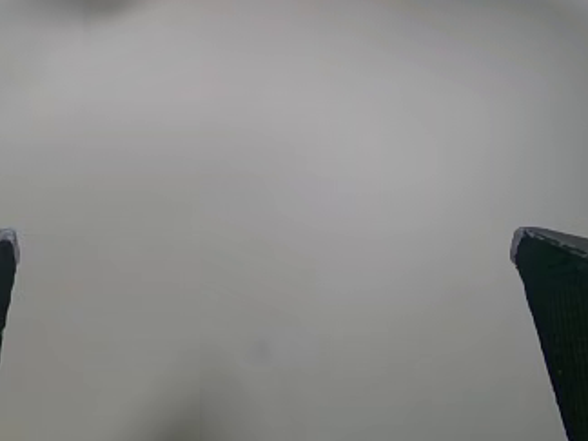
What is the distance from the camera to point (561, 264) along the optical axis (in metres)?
0.096

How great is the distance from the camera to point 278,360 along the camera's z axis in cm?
15.2

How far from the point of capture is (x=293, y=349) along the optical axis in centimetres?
15.4

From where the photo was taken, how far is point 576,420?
93mm

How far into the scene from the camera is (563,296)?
96 mm

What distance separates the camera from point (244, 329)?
155 millimetres

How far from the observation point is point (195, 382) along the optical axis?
14.6 cm

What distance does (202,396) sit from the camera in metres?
0.144
